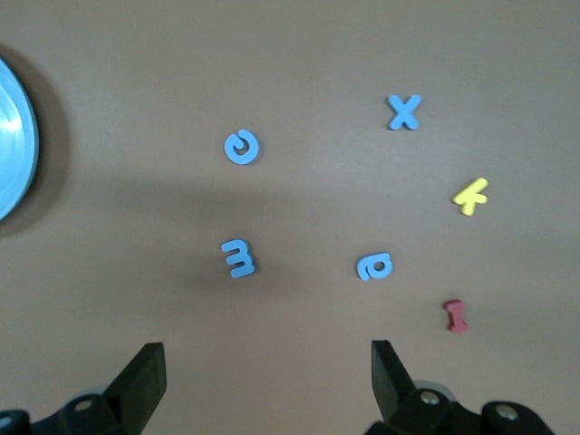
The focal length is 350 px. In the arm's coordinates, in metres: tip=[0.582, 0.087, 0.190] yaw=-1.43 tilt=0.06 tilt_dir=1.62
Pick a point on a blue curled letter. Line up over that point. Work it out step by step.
Blue curled letter: pixel (367, 265)
Going straight down, the gripper lands at: (291, 257)
Error right in the picture ≈ 0.074 m
Error up in the picture ≈ -0.006 m
Picture right, in the arm's axes = (cos(yaw), sin(yaw)) = (cos(-1.43), sin(-1.43)) = (0.140, -0.990)
Picture up, in the arm's axes = (-sin(yaw), cos(yaw)) = (0.990, 0.140)
Move = error right × picture right + error up × picture up = 0.074 × (0.140, -0.990) + (-0.006) × (0.990, 0.140) = (0.004, -0.074) m
New position = tip + move = (0.582, 0.087) + (0.004, -0.074) = (0.586, 0.013) m
Distance to move = √(0.004² + (-0.074)²) = 0.074 m
Already lined up (within 0.02 m)? 0.074 ≥ 0.02, so no
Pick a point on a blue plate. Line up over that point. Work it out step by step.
Blue plate: pixel (19, 130)
Going straight down, the gripper lands at: (291, 257)
Error right in the picture ≈ -0.262 m
Error up in the picture ≈ 0.129 m
Picture right, in the arm's axes = (cos(yaw), sin(yaw)) = (cos(-1.43), sin(-1.43)) = (0.140, -0.990)
Picture up, in the arm's axes = (-sin(yaw), cos(yaw)) = (0.990, 0.140)
Move = error right × picture right + error up × picture up = -0.262 × (0.140, -0.990) + 0.129 × (0.990, 0.140) = (0.091, 0.277) m
New position = tip + move = (0.582, 0.087) + (0.091, 0.277) = (0.673, 0.364) m
Distance to move = √(0.091² + 0.277²) = 0.292 m
Already lined up (within 0.02 m)? 0.292 ≥ 0.02, so no
